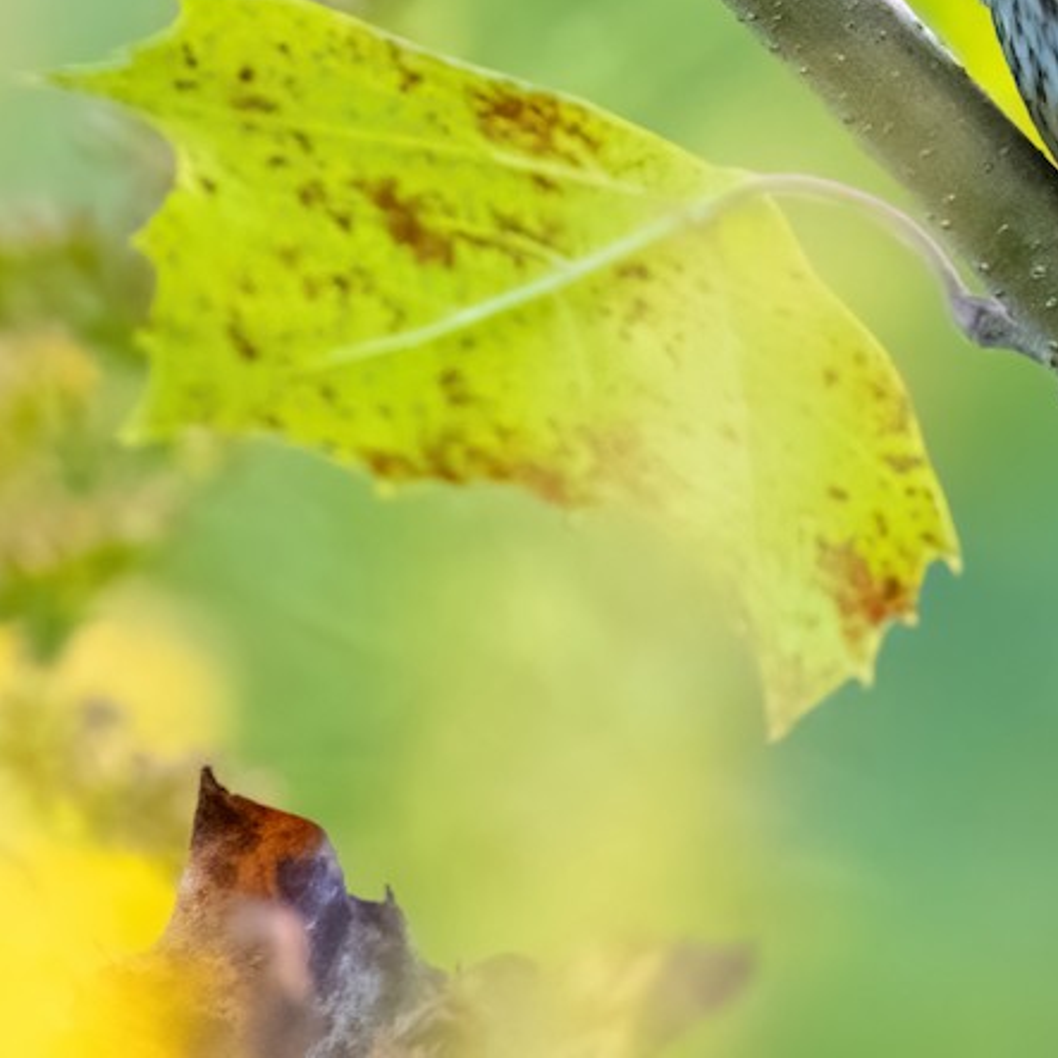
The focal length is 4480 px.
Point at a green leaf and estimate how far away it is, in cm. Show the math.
Location: (524, 316)
Opposite edges: (68, 77), (954, 557)
Size in pixels = √((954 − 68)² + (557 − 77)²) = 1008 px
Physical size ≈ 7.7 cm
Distance = focal length × physical size / size in pixels = 4480 × 7.7 / 1008 = 34.2 cm
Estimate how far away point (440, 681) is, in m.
0.393
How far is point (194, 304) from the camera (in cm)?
34.7
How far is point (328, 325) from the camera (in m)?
0.346
